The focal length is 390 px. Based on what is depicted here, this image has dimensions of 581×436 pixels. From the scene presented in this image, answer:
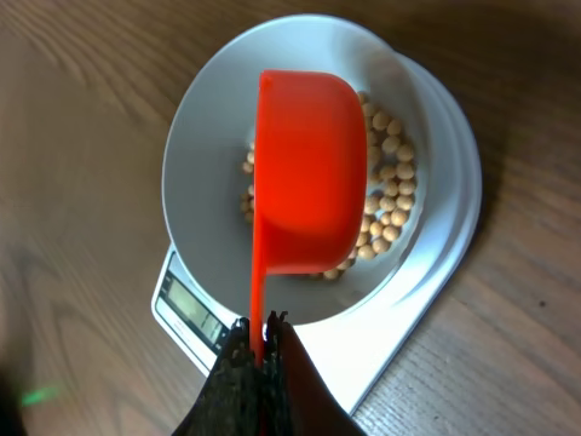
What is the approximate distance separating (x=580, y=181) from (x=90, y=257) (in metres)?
0.355

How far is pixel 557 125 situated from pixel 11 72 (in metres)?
0.529

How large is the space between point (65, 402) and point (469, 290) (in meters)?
0.380

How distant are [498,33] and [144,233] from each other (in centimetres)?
26.4

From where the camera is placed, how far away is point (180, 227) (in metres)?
0.180

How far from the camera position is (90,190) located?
34.9cm

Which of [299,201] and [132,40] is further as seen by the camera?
[132,40]

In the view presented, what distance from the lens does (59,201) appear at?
0.375 m

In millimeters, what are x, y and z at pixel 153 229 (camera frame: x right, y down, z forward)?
(-110, 9, 305)

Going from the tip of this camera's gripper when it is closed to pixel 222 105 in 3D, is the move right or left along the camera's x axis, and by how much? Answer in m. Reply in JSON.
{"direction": "left", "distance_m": 0.022}

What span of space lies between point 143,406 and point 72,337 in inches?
4.43

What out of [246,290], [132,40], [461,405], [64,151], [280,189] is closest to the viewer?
[280,189]

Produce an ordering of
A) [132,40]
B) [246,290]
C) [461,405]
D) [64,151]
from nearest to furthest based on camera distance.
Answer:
[246,290]
[461,405]
[132,40]
[64,151]

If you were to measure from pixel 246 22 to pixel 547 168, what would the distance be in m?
0.196

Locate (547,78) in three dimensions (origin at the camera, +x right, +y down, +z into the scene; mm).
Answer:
(111, -61, 181)

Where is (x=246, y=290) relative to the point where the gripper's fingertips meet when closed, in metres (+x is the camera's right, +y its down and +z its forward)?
(-0.010, -0.002, 0.079)

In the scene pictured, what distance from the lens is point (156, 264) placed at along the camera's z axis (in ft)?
0.992

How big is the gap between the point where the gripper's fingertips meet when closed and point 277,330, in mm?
14

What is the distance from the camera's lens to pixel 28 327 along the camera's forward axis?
0.405 metres

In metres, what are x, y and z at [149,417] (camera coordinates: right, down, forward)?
(-0.113, 0.160, 0.305)

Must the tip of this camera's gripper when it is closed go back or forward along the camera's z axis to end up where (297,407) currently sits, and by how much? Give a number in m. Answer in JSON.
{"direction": "back", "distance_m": 0.034}

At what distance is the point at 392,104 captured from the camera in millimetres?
161

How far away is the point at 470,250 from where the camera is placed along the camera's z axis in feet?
0.638

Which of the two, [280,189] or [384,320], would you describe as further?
[384,320]

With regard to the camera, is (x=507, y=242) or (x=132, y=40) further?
(x=132, y=40)

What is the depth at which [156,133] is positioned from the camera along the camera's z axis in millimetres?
304

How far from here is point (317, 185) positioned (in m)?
0.094
